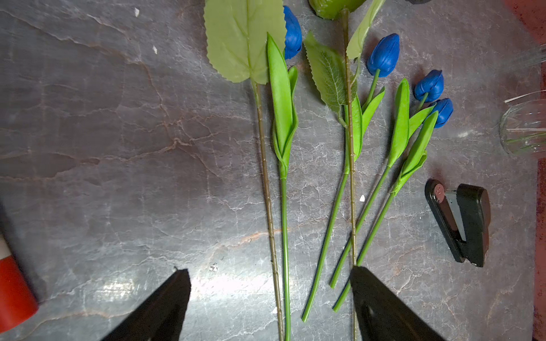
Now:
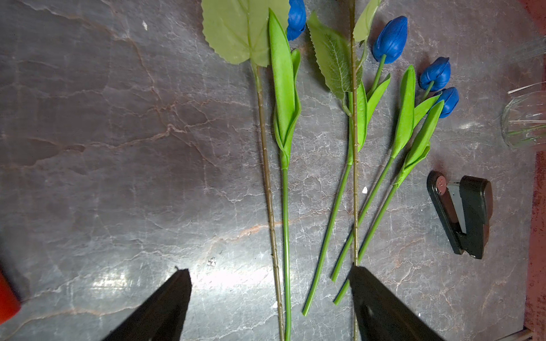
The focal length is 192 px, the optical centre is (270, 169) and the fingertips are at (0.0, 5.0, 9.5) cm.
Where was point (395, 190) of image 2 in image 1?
[392, 198]
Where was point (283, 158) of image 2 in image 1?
[281, 168]
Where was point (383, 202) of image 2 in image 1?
[380, 209]
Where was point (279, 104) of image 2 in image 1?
[277, 118]
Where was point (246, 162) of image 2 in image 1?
[247, 172]
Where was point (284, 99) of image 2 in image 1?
[282, 113]
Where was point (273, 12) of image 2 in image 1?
[270, 35]
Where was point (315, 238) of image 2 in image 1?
[313, 245]
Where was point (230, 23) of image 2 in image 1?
[232, 47]
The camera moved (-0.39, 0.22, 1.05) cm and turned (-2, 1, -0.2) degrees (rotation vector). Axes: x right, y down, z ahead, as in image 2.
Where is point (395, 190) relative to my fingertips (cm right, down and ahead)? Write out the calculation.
Same point in image 1: (392, 198)
Lens distortion: small
Without the rotation = (392, 198) rotated by (2, -1, 0.2) degrees = (387, 191)
Parallax in x = 387 − 395 = -8 px, too small to triangulate
Depth by eye ≈ 25.0 cm
Right of the camera = (x − centre x) × depth / focal length = (395 − 270) × 25.0 / 192 = 16.3 cm
Down from the camera = (y − centre y) × depth / focal length = (190 − 169) × 25.0 / 192 = 2.7 cm
From the fingertips = (right, down, depth) − fingertips = (16.3, 2.7, 25.0) − (0.0, 5.0, 9.5) = (16.3, -2.3, 15.5) cm
Between the fingers? no
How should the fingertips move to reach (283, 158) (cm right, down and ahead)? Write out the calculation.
Same point in image 1: (281, 168)
Lens distortion: small
Without the rotation = (281, 168) rotated by (2, -1, 0.2) degrees = (278, 161)
Parallax in x = 278 − 283 = -5 px, too small to triangulate
Depth by eye ≈ 18.1 cm
Right of the camera = (x − centre x) × depth / focal length = (283 − 270) × 18.1 / 192 = 1.2 cm
Down from the camera = (y − centre y) × depth / focal length = (158 − 169) × 18.1 / 192 = -1.0 cm
From the fingertips = (right, down, depth) − fingertips = (1.2, -1.0, 18.1) − (0.0, 5.0, 9.5) = (1.2, -6.0, 8.6) cm
Between the fingers? no
